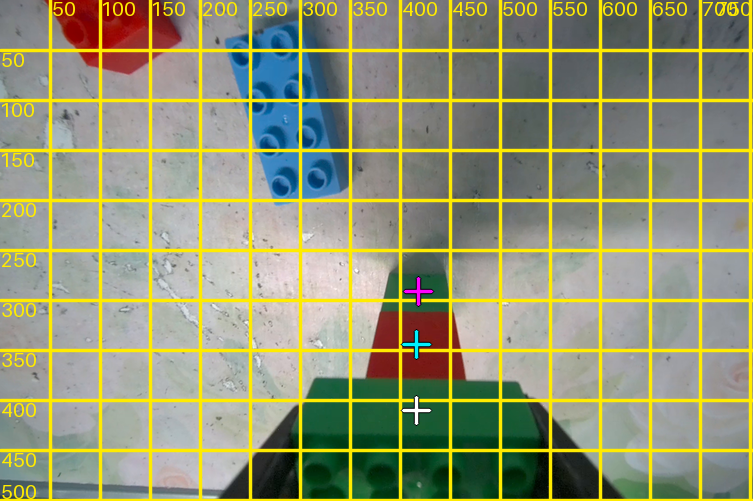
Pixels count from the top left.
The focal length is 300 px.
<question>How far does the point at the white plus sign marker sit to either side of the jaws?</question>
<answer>right: 2 mm</answer>
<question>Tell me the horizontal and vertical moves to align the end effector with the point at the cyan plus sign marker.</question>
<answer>right: 3 mm / up: 3 mm</answer>
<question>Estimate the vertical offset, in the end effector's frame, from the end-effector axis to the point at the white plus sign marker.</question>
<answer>up: 18 mm</answer>
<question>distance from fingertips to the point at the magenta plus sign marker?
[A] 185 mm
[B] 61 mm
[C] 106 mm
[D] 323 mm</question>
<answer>B</answer>
